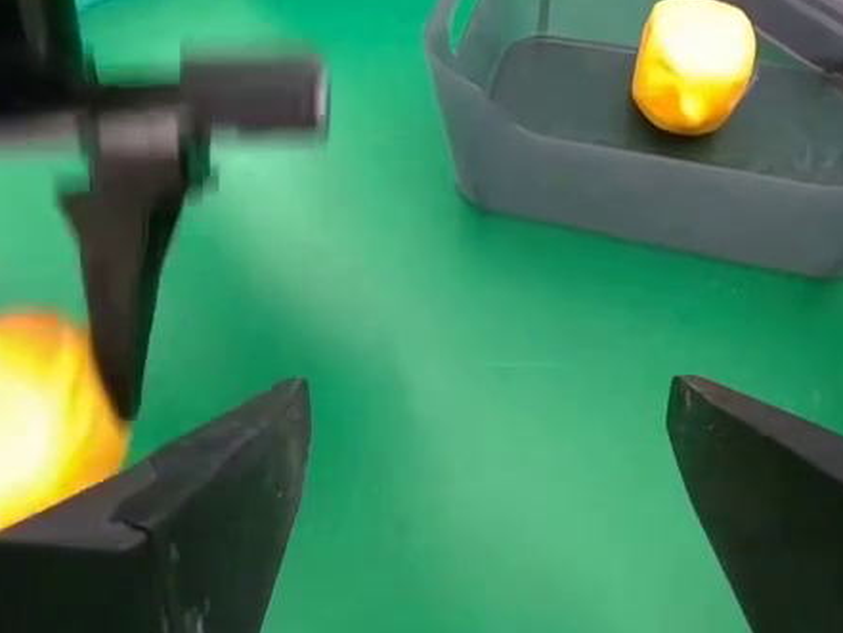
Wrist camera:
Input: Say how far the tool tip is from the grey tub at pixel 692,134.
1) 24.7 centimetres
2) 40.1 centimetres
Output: 1
